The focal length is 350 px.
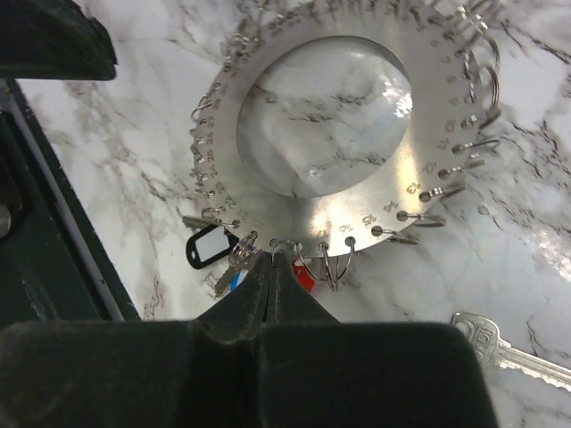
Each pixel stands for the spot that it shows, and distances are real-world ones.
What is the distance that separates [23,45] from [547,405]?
0.213 meters

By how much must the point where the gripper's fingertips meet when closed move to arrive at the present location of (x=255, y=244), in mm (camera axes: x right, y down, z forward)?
(-10, -5, 28)

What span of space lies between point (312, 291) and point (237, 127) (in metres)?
0.100

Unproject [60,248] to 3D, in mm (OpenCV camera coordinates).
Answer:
(-191, 27, 291)

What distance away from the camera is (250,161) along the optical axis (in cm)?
20.8

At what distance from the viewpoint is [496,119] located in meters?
0.152

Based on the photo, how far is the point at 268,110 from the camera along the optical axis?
0.664 ft

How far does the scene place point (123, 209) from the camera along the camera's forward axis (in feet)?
0.839

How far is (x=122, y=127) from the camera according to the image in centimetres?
25.6

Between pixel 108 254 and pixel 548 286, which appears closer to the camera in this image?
pixel 548 286

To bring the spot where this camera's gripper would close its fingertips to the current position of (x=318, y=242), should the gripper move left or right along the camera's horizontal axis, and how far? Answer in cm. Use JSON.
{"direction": "right", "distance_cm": 2.1}

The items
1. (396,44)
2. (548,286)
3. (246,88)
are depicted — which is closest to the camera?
(548,286)

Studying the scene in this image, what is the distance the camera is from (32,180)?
308 millimetres

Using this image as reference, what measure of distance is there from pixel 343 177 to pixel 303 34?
82 millimetres

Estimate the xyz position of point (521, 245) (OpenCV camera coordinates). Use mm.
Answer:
(100, 13, 148)

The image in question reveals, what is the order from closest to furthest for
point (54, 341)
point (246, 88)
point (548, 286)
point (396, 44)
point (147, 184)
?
point (54, 341) → point (548, 286) → point (396, 44) → point (246, 88) → point (147, 184)

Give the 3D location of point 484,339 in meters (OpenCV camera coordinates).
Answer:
(0.088, 0.055, 0.154)

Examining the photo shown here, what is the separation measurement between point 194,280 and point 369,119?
0.477 ft

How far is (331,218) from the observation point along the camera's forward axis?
16.7 centimetres

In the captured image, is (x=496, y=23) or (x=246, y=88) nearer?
(x=496, y=23)

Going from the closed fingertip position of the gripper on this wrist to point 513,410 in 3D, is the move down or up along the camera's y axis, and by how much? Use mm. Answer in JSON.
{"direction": "down", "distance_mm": 65}

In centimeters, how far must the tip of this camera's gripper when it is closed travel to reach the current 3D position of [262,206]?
4.0

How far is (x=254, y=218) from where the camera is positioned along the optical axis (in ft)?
0.585

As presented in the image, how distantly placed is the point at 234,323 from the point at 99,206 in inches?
9.20

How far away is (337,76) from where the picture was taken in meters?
0.184

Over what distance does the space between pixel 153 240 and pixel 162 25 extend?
5.85 inches

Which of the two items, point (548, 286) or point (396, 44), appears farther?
point (396, 44)
